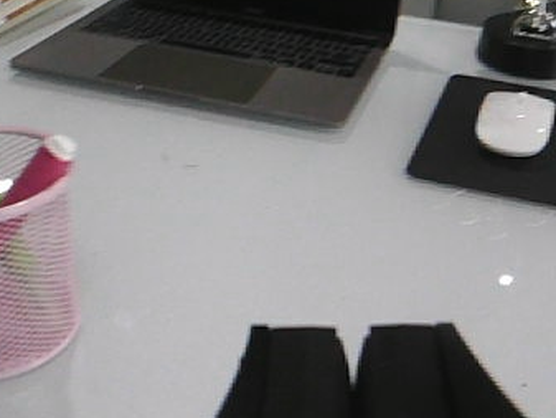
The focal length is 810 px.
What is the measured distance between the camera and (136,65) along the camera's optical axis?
733 millimetres

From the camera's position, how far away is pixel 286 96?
68.9 cm

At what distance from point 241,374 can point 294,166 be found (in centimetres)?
50.7

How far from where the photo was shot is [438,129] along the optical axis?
0.666 meters

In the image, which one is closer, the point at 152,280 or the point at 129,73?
the point at 152,280

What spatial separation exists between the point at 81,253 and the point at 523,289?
27.2 centimetres

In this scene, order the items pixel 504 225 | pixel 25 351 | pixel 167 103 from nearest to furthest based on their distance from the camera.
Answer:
pixel 25 351 < pixel 504 225 < pixel 167 103

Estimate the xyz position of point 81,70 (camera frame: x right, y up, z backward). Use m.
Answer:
(-0.170, 0.121, -0.720)

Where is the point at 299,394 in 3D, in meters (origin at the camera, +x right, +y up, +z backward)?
(0.003, -0.023, -0.101)

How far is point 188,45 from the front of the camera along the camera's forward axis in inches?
30.44

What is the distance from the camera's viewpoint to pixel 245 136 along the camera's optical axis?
647 mm

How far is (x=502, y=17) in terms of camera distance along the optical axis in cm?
81.5

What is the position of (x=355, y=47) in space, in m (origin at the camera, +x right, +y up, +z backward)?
(0.076, 0.159, -0.787)

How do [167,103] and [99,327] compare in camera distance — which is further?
[167,103]

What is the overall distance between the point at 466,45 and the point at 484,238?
0.354 meters

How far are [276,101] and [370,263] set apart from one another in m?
0.220

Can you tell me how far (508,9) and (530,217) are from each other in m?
0.545

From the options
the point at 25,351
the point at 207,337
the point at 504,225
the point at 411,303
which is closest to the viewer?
the point at 25,351

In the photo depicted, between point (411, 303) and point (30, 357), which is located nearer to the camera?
point (30, 357)

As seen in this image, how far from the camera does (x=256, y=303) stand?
477mm

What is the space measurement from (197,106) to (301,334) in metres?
0.587

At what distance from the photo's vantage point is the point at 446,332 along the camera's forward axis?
11.3 centimetres

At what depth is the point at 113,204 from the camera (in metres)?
0.560
